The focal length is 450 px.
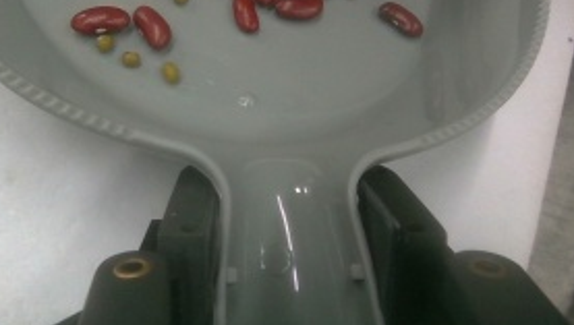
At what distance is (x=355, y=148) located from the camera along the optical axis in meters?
0.10

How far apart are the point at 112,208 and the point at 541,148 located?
137 mm

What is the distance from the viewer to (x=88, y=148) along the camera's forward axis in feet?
0.38

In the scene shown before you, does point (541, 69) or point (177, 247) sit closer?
point (177, 247)

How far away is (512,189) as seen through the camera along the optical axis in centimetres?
14.7

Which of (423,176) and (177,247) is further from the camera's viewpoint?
(423,176)

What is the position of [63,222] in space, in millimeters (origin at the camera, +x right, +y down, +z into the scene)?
(-56, 15, 108)

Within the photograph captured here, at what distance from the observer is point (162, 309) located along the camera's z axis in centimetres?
5.9

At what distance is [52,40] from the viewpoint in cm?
11.1

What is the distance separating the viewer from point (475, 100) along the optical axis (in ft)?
0.39

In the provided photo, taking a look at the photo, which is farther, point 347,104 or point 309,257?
point 347,104

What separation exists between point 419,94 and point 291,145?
4.4 cm

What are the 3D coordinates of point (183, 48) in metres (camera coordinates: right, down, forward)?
(-0.028, -0.031, 0.121)

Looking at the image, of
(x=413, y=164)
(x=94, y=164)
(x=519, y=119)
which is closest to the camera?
(x=94, y=164)

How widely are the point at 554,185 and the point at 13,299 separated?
0.29m

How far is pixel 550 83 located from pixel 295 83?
101mm

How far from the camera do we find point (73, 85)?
0.10 m

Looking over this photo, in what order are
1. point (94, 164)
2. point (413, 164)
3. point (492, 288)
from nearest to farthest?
1. point (492, 288)
2. point (94, 164)
3. point (413, 164)

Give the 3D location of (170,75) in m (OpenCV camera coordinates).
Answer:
(-0.029, -0.022, 0.111)

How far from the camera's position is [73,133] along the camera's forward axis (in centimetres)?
11.4

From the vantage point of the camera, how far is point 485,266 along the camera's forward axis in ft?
0.23

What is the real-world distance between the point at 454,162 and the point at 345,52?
49mm

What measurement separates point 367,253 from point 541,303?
0.03m
